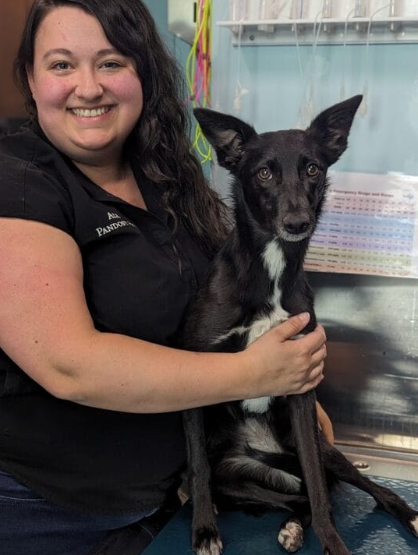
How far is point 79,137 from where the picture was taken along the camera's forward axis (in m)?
1.09

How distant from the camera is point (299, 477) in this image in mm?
1252

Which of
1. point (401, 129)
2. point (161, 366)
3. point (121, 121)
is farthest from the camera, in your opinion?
point (401, 129)

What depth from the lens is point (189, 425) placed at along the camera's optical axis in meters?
1.16

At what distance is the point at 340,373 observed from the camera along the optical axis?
1515mm

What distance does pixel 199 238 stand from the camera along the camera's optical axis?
1315 millimetres

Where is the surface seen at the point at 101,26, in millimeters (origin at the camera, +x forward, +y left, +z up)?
(1065, 163, 382)

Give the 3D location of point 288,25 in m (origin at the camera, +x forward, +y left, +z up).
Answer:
(1.54, -0.17, 0.55)

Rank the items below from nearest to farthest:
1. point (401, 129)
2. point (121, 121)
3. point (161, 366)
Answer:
point (161, 366) < point (121, 121) < point (401, 129)

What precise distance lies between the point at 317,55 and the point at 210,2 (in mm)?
277

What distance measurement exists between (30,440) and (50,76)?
0.55 metres

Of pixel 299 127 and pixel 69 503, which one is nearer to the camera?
pixel 69 503

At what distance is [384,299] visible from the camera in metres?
1.48

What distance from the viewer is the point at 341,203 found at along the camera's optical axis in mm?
1572

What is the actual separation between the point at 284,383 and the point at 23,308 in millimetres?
394

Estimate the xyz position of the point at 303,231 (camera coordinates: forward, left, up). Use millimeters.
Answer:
(1158, -155, 76)

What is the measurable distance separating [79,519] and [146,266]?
41 cm

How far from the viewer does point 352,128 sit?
61.6 inches

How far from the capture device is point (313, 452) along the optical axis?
1.14 metres

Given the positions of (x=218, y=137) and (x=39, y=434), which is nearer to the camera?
(x=39, y=434)

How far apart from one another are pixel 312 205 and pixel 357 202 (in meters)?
0.38

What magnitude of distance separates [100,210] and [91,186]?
56 millimetres

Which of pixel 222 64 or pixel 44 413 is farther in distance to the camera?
pixel 222 64
